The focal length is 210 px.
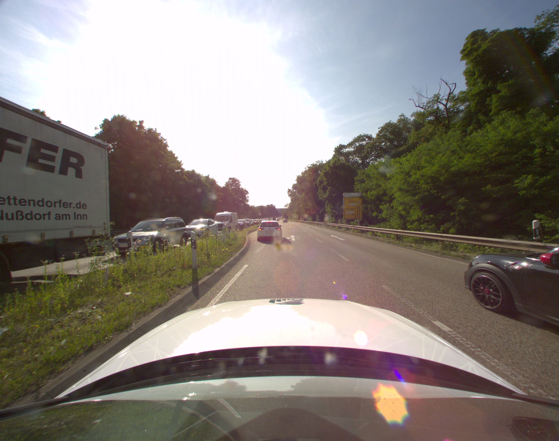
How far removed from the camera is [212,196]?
5858 centimetres

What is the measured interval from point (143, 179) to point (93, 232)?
23.6 m

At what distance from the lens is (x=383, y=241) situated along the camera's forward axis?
44.4ft

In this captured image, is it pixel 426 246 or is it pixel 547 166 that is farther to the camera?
pixel 547 166

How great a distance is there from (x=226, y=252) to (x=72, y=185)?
497 cm

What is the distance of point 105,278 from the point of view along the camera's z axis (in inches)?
170

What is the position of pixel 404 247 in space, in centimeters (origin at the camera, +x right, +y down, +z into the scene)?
(624, 143, 1073)

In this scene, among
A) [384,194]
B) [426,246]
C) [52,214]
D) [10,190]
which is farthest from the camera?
[384,194]

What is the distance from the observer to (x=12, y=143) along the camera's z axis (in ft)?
14.4

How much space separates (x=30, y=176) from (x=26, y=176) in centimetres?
6

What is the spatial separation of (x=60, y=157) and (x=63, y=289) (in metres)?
4.18

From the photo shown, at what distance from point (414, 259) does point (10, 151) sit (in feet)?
36.8

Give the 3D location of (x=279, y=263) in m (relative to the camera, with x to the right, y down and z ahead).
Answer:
(-0.13, 1.50, 7.19)

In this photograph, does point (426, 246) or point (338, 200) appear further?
point (338, 200)

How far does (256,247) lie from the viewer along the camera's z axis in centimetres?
1120

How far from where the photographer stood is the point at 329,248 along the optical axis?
34.5ft

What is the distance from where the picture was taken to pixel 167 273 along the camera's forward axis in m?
5.23

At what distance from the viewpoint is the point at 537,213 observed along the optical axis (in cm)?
1015

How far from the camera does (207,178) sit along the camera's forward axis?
6085cm

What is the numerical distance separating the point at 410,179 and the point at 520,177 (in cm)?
509

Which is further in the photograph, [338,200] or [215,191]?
[215,191]

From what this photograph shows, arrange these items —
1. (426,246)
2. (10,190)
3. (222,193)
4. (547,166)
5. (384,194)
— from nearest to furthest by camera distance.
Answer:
(10,190) → (426,246) → (547,166) → (384,194) → (222,193)

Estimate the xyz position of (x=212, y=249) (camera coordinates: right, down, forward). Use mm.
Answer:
(-2953, 1251, 8706)
